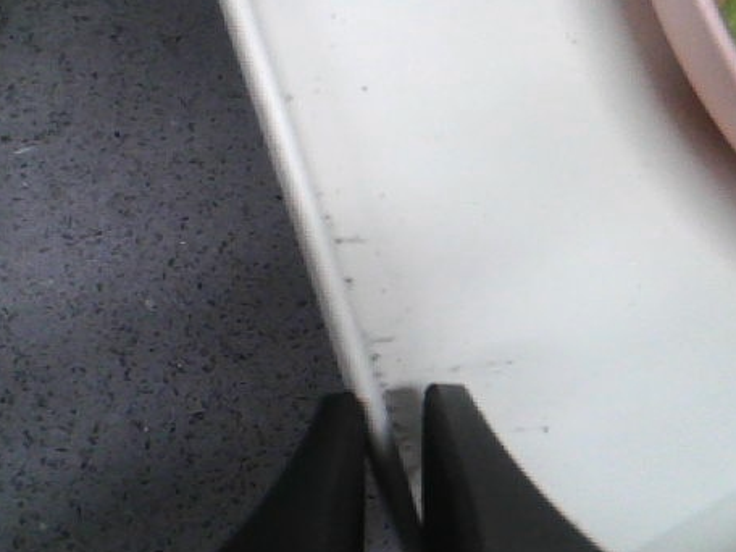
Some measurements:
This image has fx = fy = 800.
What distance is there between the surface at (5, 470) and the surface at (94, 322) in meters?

The distance is about 0.049 m.

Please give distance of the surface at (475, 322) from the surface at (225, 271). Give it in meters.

approx 0.134 m

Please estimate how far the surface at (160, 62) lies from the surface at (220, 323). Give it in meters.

Estimated: 0.095 m.

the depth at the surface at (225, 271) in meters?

Close to 0.267 m.

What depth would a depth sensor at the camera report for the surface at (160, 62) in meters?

0.277 m, roughly.

